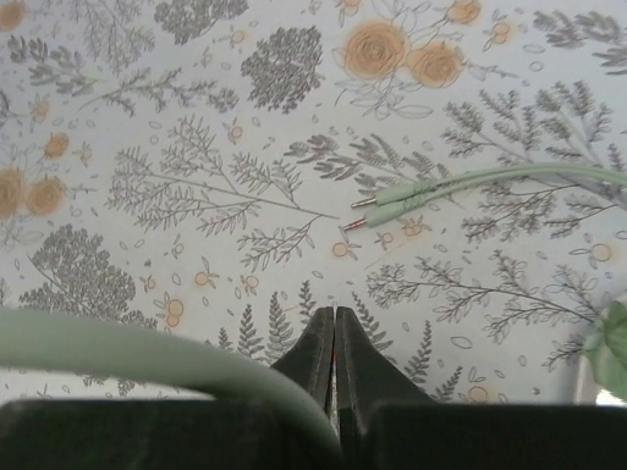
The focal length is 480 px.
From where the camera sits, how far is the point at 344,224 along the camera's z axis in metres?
0.277

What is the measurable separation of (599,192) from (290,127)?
180 mm

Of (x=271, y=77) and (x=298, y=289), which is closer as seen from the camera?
(x=298, y=289)

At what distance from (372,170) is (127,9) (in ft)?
0.789

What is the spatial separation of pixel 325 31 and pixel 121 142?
0.523 feet

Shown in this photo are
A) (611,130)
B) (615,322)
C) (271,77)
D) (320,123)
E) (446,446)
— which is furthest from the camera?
(271,77)

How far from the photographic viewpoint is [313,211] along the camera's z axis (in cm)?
28.4

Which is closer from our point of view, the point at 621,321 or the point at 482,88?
the point at 621,321

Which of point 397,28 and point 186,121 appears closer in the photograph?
point 397,28

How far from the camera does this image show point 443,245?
25.5cm

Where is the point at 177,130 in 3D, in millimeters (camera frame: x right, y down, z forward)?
(-91, -71, 332)

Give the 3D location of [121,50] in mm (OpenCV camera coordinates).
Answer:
(-142, -136, 368)

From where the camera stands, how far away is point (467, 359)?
9.31 inches

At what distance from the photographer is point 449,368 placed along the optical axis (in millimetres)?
238

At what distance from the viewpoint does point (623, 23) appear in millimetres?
256

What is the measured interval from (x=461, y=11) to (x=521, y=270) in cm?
16.1

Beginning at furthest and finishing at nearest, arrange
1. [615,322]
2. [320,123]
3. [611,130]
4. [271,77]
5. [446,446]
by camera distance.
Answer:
[271,77]
[320,123]
[611,130]
[615,322]
[446,446]

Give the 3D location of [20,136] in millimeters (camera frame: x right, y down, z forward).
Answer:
(-222, -75, 378)

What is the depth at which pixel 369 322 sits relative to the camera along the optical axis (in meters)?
0.257

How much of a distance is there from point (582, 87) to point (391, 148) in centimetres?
10.7

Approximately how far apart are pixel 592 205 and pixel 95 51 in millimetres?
358

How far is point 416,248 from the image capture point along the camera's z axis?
10.22 inches

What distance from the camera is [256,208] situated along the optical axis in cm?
29.7
